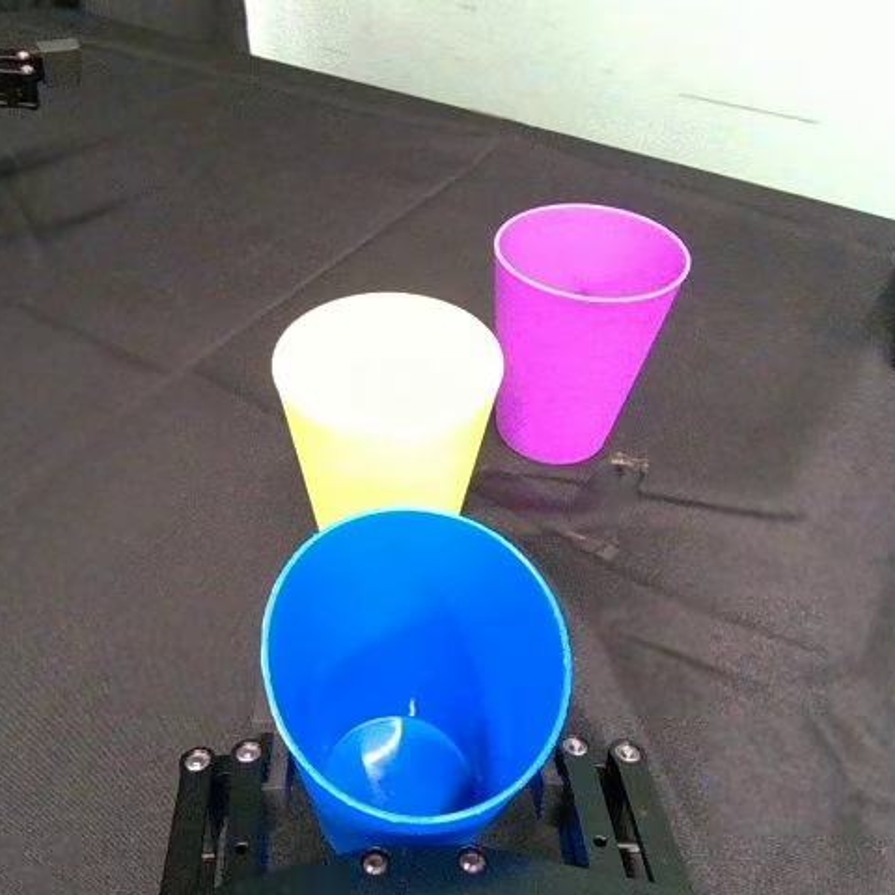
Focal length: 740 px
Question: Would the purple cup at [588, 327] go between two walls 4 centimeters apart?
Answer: no

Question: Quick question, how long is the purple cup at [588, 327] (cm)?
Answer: around 9.3 centimeters

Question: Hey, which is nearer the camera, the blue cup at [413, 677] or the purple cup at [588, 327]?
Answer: the blue cup

